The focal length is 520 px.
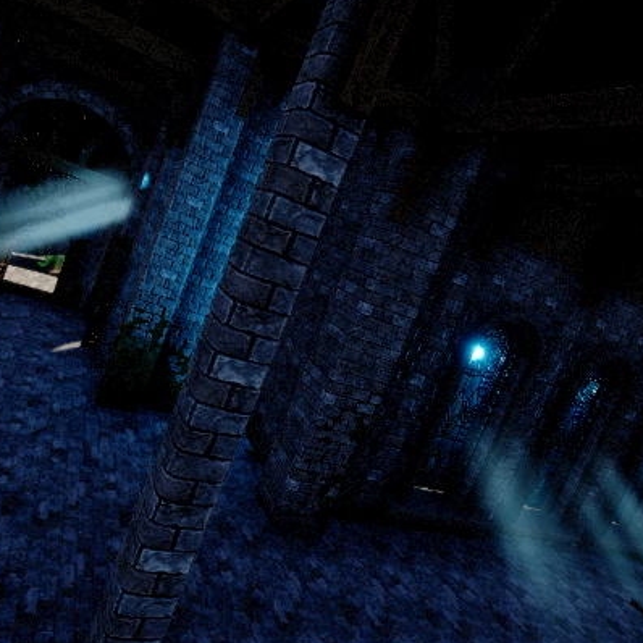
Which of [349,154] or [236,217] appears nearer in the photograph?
[349,154]

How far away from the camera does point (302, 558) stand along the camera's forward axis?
822 centimetres

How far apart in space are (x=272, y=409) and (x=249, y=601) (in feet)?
14.4

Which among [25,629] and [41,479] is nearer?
[25,629]

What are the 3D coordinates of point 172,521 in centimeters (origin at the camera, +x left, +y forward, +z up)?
(117, 401, -152)

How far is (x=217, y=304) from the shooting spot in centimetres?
392

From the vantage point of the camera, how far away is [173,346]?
34.8 feet

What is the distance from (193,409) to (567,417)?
35.0 feet

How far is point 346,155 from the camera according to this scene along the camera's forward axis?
3703 mm

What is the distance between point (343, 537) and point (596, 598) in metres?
5.75

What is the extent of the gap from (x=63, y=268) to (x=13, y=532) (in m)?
21.9

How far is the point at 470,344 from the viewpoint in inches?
376

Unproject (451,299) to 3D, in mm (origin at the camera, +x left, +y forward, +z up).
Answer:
(-2246, 9274, 424)

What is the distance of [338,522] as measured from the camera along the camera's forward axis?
9.71 meters

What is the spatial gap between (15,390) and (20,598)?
490 centimetres

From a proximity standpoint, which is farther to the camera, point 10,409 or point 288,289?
point 10,409

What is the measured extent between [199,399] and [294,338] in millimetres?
7033

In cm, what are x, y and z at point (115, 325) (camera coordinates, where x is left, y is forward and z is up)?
(475, 1155, -6)

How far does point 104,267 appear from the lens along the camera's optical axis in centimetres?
1429

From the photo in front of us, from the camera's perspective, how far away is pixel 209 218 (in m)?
10.1

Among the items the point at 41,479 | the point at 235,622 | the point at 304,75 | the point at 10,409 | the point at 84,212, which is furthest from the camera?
the point at 84,212

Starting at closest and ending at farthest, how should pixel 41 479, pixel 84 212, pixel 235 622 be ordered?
pixel 235 622 → pixel 41 479 → pixel 84 212

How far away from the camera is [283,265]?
3.75 meters
